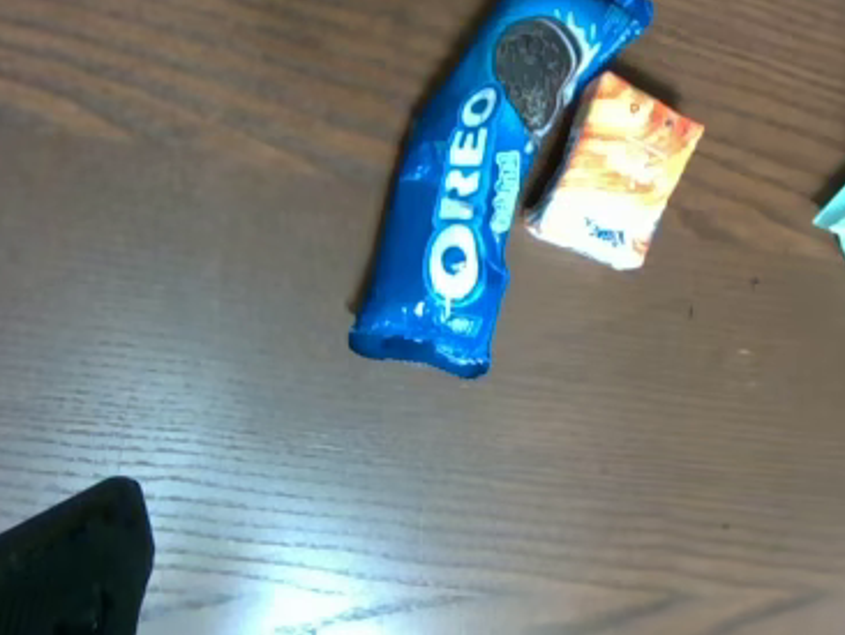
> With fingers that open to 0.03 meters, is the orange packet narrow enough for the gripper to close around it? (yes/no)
no
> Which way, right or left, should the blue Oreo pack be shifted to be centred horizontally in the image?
left
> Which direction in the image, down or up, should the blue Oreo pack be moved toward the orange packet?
down
